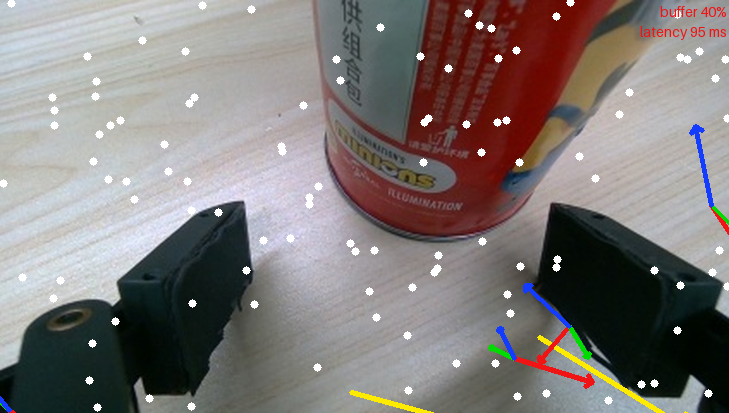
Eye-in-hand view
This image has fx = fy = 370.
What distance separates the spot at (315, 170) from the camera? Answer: Approximately 12.3 cm.
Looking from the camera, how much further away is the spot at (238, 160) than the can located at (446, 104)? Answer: The gap is 6.2 cm.
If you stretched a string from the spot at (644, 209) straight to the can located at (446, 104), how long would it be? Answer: Roughly 9.5 cm.
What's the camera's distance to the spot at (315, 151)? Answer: Its depth is about 12.7 cm.
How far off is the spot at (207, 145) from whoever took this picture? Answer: Looks like 12.7 cm.
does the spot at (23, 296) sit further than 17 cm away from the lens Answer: no
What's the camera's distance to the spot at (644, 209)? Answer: About 11.8 cm from the camera.
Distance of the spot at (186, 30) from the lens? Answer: Its depth is about 15.4 cm.
